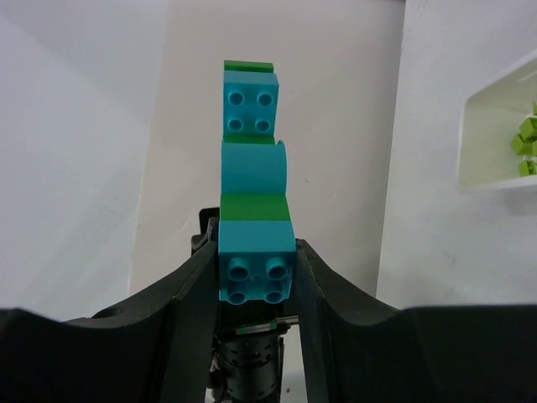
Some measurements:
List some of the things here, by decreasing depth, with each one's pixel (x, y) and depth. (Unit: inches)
1. white plastic bin: [492, 116], 12.3 in
2. green block: [520, 147], 11.6 in
3. green block: [238, 138], 6.9 in
4. green block: [232, 206], 6.0 in

